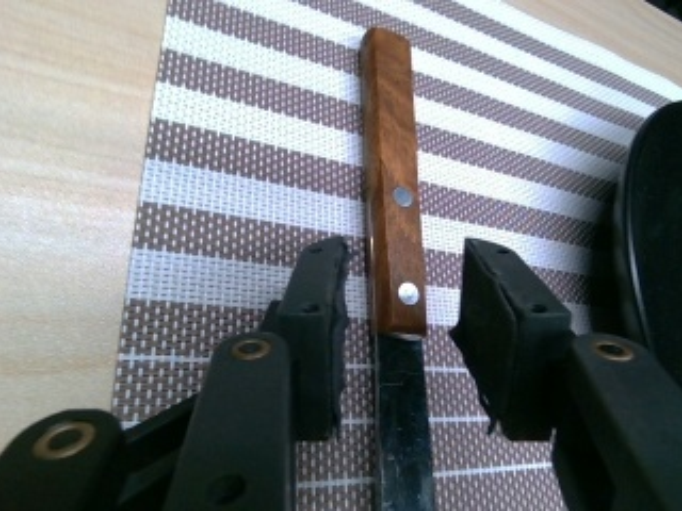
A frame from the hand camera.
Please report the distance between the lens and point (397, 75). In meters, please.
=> Approximately 0.140 m.
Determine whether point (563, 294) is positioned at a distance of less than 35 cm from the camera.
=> Yes.
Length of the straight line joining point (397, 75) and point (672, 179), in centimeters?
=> Best guess: 12.9 cm.
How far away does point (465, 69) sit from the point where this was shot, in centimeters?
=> I'd say 17.2 cm.
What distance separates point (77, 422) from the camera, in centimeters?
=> Looks like 5.7 cm.
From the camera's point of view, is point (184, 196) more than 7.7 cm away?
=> Yes.
